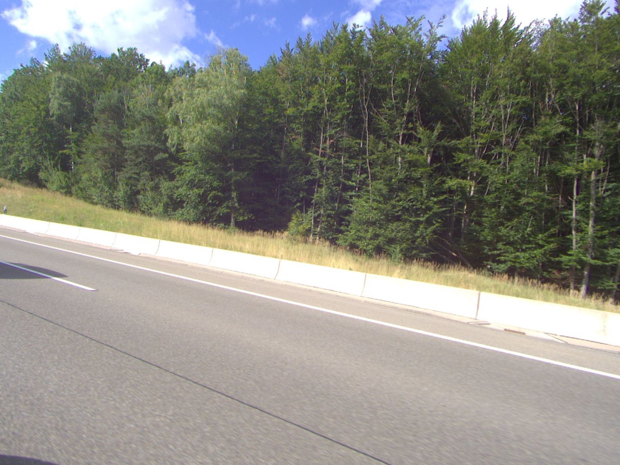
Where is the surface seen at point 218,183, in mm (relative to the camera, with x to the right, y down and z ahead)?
(-8649, -4440, 36113)

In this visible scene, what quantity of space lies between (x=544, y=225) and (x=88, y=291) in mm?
33263

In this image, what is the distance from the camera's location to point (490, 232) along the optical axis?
3257cm

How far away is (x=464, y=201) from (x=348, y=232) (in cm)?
1461

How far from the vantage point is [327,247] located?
30.8 m

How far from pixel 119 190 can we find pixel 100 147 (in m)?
4.83

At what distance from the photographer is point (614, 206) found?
30.1 metres

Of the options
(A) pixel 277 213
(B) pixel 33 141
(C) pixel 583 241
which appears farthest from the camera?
(B) pixel 33 141

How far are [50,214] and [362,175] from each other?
27297 millimetres

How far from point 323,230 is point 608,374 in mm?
30594

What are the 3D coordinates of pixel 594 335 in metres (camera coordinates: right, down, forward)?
(7.13, 2.49, 9.90)

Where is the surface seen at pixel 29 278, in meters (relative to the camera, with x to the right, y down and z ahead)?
(-6.14, 0.97, 8.19)

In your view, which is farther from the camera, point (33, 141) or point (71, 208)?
point (33, 141)

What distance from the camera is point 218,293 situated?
9805 millimetres

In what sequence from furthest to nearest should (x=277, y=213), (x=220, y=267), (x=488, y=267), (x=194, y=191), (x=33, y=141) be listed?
(x=33, y=141)
(x=277, y=213)
(x=194, y=191)
(x=488, y=267)
(x=220, y=267)

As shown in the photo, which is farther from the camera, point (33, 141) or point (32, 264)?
point (33, 141)

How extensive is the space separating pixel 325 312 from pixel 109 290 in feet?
15.7

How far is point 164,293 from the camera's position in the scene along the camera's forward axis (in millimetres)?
8724

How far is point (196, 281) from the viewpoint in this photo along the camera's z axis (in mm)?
11428

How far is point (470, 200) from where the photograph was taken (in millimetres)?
35225

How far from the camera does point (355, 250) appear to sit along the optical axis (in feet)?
108

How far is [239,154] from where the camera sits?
3450 centimetres

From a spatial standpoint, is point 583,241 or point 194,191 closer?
point 583,241
